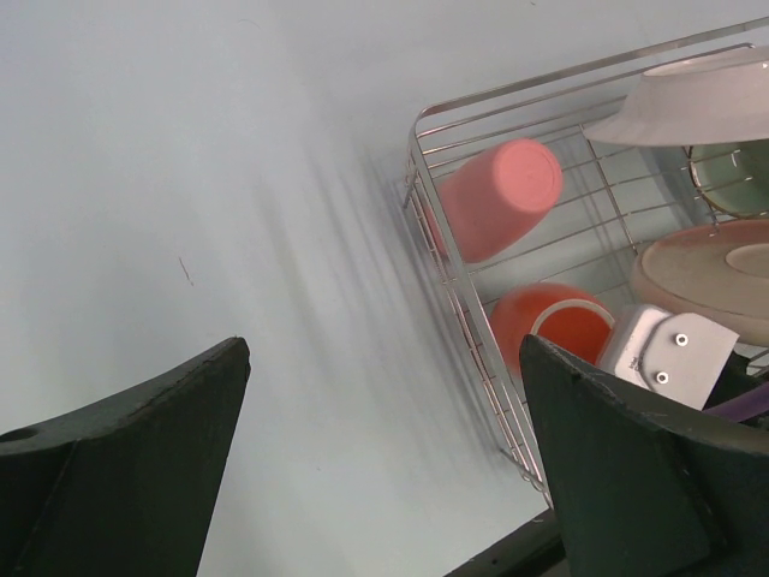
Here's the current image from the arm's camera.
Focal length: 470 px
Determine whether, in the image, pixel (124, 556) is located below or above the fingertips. Below.
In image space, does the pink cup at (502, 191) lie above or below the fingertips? Above.
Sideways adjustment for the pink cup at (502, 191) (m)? Right: 0.076 m.
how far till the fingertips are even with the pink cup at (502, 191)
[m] 0.161 m.
